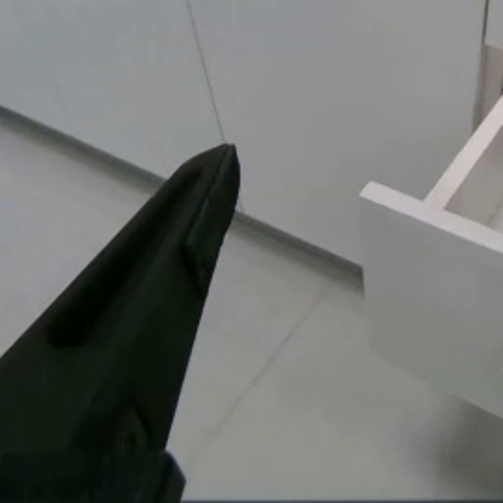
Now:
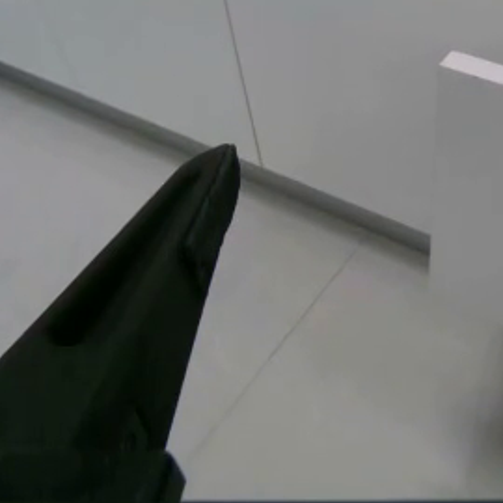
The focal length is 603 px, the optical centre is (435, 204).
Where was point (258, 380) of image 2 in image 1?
[237, 408]
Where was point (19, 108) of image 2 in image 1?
[22, 148]
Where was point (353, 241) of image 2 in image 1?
[325, 278]
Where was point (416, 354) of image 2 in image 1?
[377, 384]
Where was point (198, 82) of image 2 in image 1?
[184, 139]
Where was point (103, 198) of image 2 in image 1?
[99, 236]
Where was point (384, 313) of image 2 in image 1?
[351, 346]
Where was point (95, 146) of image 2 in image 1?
[92, 185]
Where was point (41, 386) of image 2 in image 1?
on the gripper
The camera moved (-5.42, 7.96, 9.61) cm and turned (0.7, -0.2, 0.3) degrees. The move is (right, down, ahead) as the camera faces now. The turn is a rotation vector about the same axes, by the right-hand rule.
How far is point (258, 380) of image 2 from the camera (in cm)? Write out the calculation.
Same point in image 1: (237, 408)
Lens distortion: small
Corrected for the turn = (237, 408) rotated by (-0.7, 0.2, -0.3) degrees = (240, 417)
Shift in y = 417 - 380 = 37 px
Pixels from centre = 417 - 204 = 213 px
Depth = (focal length * move down - pixels from centre * move ahead) / shift = (603 * 7.96 - 213 * 9.61) / 37 = (4799.88 - 2046.93) / 37 = 2752.95 / 37 = 74.4 cm
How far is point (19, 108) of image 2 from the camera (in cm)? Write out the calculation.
Same point in image 1: (22, 148)
Lens distortion: too large to triangulate
Estimated depth ~ 105.1 cm
